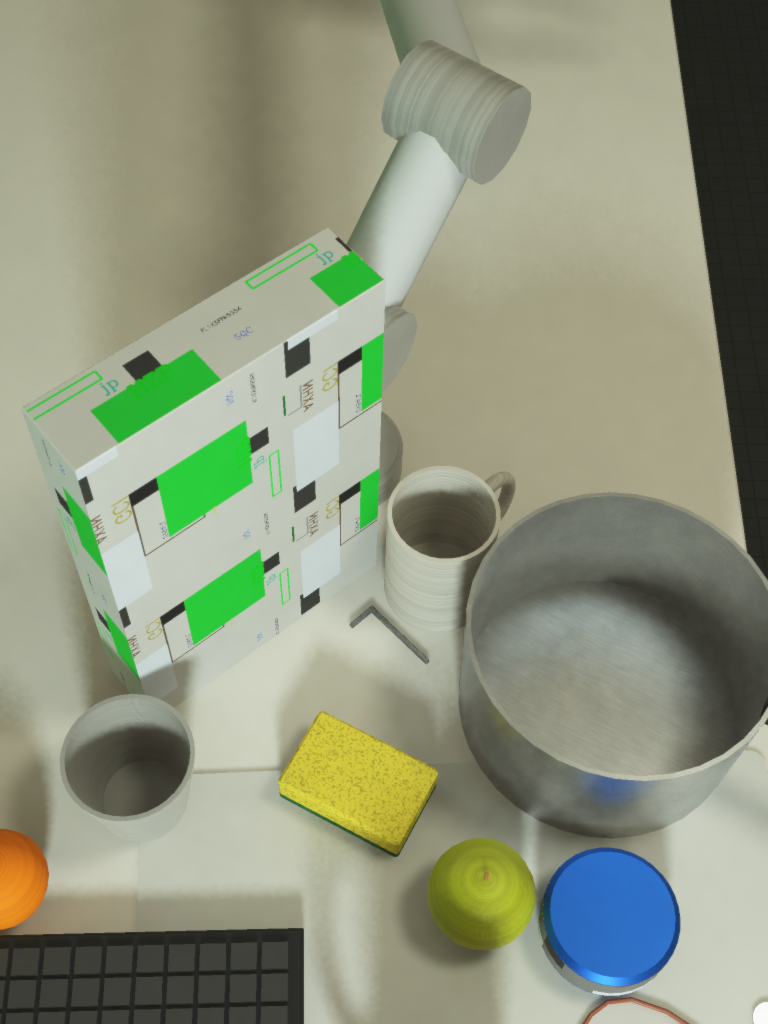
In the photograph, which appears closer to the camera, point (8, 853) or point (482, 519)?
point (8, 853)

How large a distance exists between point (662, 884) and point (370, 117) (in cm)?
73.8

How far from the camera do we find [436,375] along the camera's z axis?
110.1cm

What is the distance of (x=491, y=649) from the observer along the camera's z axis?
0.969 m

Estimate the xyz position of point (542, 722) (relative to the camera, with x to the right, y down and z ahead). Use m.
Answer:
(0.109, 0.144, 0.941)

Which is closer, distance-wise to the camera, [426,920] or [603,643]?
[426,920]

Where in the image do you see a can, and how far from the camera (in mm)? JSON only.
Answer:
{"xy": [608, 921], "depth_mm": 840}

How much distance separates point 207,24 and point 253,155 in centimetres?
18.1

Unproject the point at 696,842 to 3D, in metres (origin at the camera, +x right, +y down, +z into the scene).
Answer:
(0.206, 0.218, 0.903)

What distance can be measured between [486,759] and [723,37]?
2.080 metres

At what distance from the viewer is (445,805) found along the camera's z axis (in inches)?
35.93

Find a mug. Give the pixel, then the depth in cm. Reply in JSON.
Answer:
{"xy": [442, 530], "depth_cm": 100.1}

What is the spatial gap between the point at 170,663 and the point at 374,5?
74.8cm

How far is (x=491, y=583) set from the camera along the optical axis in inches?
36.31

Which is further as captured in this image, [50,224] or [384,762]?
[50,224]

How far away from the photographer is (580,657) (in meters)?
0.967

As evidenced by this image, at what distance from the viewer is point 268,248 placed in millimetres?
1168

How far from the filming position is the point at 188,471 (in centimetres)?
74.2

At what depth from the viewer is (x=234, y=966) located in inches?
33.03
